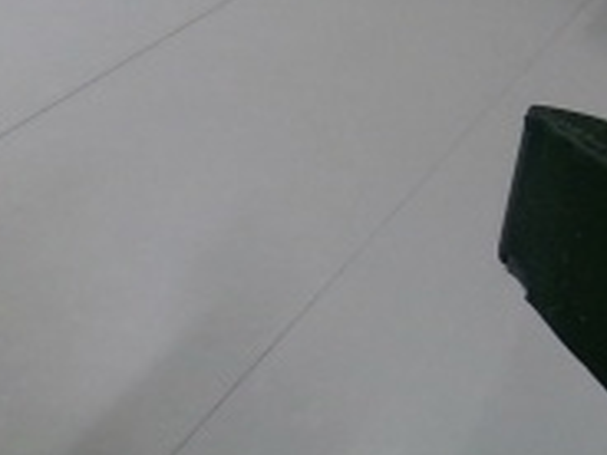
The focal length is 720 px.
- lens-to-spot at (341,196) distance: 203 mm
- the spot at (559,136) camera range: 101 mm
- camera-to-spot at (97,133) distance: 194 mm
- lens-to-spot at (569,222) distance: 101 mm
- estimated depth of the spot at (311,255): 187 mm
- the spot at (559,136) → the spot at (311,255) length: 93 mm
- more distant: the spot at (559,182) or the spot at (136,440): The spot at (136,440)
